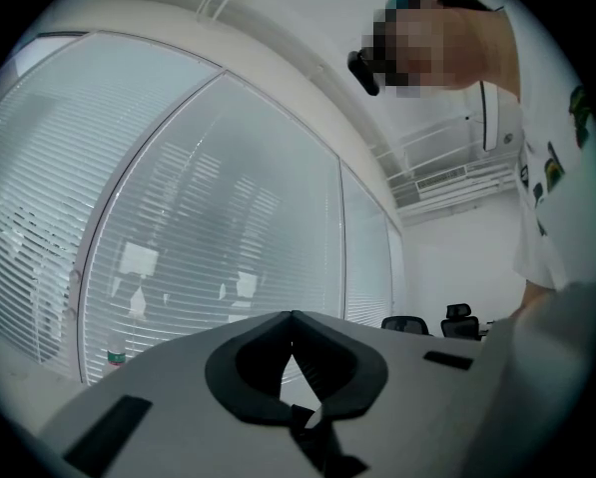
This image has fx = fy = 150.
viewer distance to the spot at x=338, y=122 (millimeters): 1577
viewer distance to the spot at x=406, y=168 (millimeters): 2269
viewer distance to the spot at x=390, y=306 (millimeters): 1458
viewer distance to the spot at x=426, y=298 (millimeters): 2102
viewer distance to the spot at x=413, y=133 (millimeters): 1738
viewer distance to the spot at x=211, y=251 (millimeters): 438
